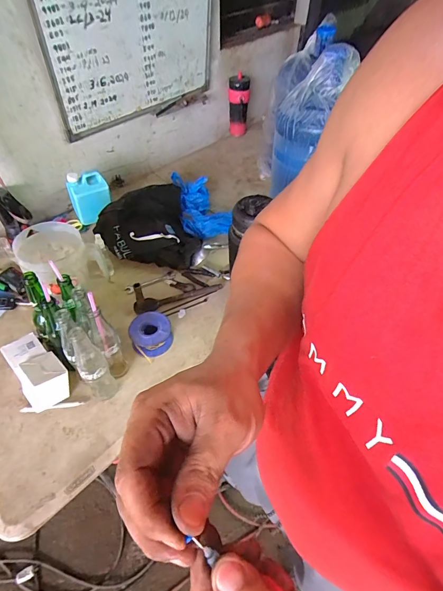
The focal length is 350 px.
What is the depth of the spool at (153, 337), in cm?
84.4
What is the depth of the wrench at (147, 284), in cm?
98.8
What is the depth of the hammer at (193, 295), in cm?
91.5
